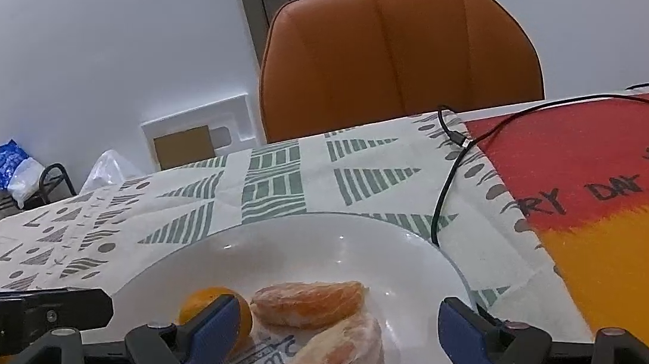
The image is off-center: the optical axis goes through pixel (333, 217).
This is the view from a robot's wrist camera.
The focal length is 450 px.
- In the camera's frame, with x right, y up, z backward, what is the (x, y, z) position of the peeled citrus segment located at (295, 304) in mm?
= (-21, -56, -227)
